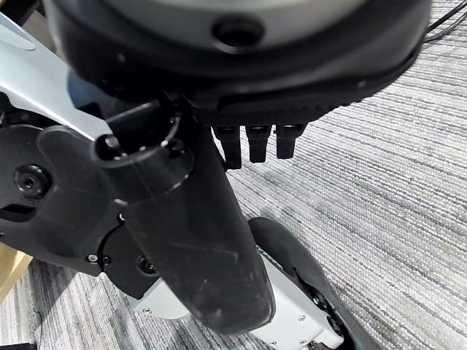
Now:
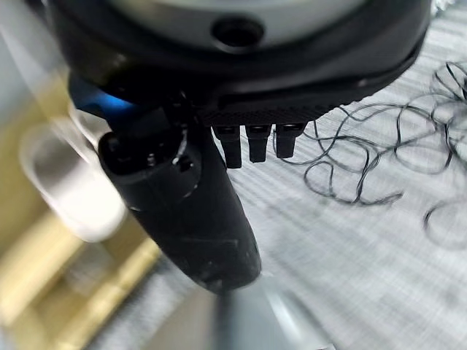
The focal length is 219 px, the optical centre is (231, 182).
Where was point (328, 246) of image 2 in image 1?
[349, 132]
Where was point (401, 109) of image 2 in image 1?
out of view
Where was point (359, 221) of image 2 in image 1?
[408, 75]
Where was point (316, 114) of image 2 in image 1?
on the gripper
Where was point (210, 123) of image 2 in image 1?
on the gripper
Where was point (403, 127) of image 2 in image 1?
out of view
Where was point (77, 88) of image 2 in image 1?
on the gripper
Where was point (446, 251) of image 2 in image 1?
out of view
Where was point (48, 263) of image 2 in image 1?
out of view
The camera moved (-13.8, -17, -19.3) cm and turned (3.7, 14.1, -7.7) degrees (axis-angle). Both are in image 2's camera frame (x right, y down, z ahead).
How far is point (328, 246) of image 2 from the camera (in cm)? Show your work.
Same point in image 1: (349, 132)
Lens distortion: small
With the camera's turn undone = (349, 132) rotated by (-3.7, -14.1, 7.7) degrees = (290, 162)
Shift in y = 162 - 246 = -84 px
Pixels from centre = 162 - 182 = -20 px
Depth = (focal length * move down - pixels from centre * move ahead) / shift = (219 * (-17) - (-20) * (-19.3)) / (-84) = (-3723 - 386) / (-84) = -4109 / (-84) = 48.9 cm
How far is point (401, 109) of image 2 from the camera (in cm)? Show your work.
Same point in image 1: out of view, so can't triangulate
Estimated depth ≈ 59.3 cm
